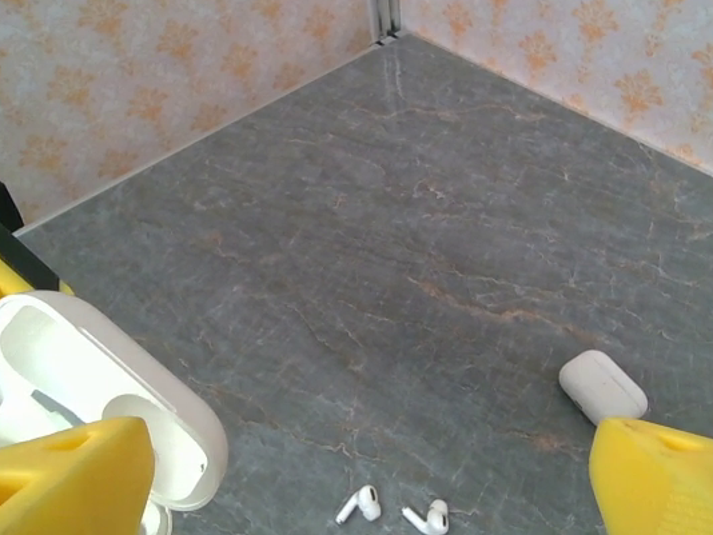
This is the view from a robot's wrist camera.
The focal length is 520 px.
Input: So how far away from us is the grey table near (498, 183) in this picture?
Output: 55.9 centimeters
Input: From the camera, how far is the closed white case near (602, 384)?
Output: 38.4 centimeters
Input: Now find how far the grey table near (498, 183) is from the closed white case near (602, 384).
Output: 25.2 centimeters
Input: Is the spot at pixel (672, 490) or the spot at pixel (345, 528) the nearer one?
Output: the spot at pixel (672, 490)
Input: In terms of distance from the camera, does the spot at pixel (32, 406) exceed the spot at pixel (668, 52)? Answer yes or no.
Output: no
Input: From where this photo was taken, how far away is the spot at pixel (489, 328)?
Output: 45.1 centimeters
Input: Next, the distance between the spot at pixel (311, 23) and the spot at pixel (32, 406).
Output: 78.0 centimeters
